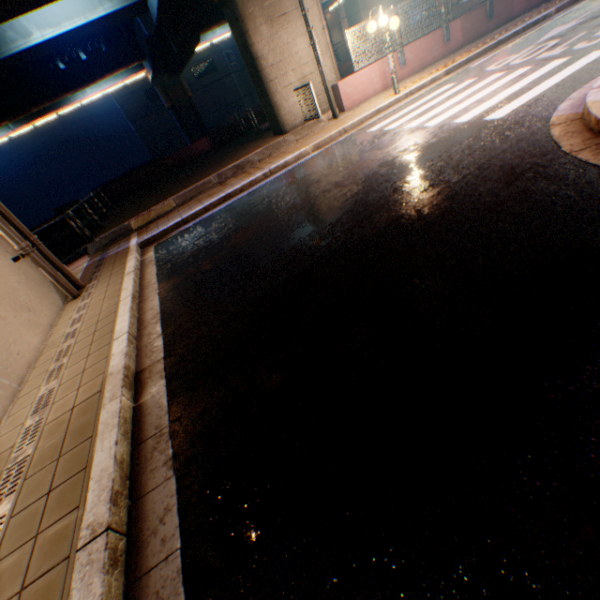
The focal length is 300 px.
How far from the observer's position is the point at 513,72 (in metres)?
7.53

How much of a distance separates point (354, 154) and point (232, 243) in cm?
400

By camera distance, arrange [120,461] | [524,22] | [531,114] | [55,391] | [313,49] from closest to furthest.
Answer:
[120,461], [55,391], [531,114], [313,49], [524,22]

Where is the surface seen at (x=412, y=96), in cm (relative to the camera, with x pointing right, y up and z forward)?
(380, 686, 1009)

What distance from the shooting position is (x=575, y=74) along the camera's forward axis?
5.73 meters

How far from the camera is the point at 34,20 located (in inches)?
571

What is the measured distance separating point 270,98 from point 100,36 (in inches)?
780

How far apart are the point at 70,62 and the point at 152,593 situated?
3399 centimetres

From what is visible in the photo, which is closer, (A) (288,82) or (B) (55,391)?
(B) (55,391)

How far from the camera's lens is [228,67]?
147ft

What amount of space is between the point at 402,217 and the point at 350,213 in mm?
1018

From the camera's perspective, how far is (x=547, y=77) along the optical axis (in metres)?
6.25

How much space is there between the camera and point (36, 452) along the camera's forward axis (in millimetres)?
2990

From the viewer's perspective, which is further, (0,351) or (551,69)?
(551,69)

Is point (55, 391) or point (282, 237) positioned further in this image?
point (282, 237)

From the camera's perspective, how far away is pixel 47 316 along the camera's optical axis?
5770 mm

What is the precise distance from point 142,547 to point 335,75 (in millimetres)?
15231

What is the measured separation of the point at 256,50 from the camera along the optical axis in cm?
1083

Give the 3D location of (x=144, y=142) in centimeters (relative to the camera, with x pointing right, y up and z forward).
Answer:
(-2471, 2516, 4778)

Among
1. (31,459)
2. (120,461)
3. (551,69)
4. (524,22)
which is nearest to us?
(120,461)

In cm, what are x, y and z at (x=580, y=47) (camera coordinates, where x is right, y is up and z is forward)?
(648, 583, 692)

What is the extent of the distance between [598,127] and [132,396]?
21.0ft

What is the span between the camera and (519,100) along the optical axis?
5.82m
